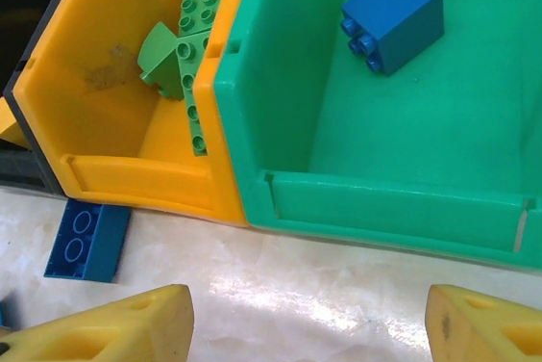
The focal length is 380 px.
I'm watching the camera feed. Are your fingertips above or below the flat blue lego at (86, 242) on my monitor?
below
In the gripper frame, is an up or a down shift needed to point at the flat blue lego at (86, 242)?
down
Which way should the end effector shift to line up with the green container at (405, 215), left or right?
right
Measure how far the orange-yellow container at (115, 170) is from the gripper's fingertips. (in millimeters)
141 millimeters
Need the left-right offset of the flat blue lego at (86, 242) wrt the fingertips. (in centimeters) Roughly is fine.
left by 13 centimeters
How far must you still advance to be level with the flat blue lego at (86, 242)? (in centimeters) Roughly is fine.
11 centimeters
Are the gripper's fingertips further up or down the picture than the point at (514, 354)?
up
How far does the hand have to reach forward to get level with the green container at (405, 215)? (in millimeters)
46 millimeters
